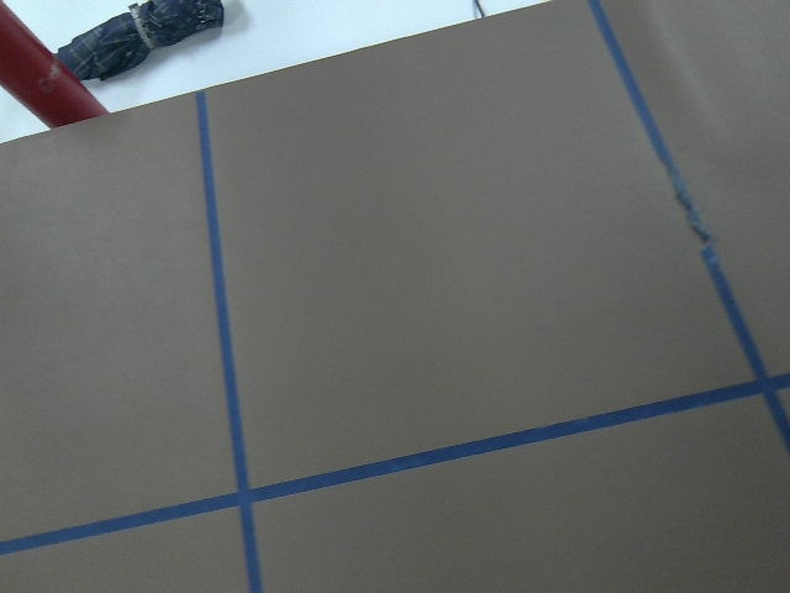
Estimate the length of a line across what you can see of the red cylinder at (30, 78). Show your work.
True span ≈ 6.0 cm
Endpoints: (13, 95), (54, 55)
Span in the image = √((54 - 13)² + (95 - 55)²) = 57 px
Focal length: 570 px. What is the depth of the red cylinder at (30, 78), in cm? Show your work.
Distance from the camera = focal length · true span / span in the image = 570 · 6.0 / 57 = 60.0 cm
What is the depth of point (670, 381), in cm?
42.7
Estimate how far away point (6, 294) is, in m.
0.54
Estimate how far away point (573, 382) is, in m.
0.44
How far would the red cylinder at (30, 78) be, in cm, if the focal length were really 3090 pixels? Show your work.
Distance from the camera = focal length · true span / span in the image = 3090 · 6.0 / 57 = 325.3 cm
